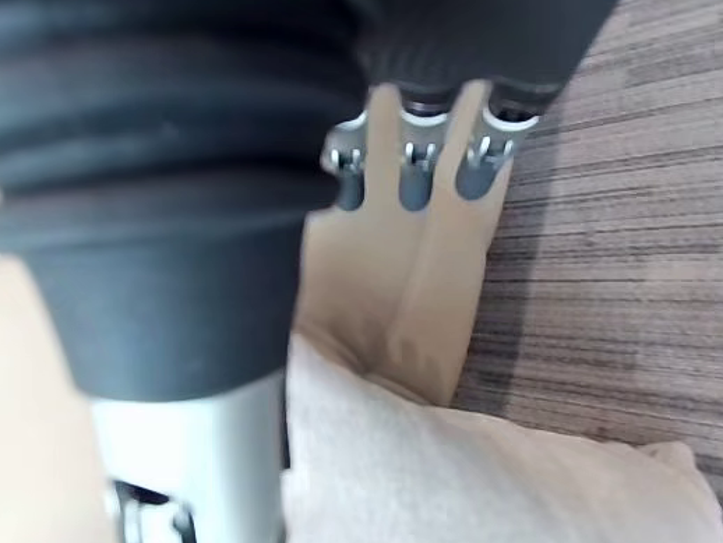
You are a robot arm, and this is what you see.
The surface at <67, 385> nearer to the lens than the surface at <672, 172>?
yes

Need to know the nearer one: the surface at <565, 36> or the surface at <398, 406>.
surface at <565, 36>

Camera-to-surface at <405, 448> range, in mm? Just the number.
136

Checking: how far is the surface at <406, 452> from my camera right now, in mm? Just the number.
135

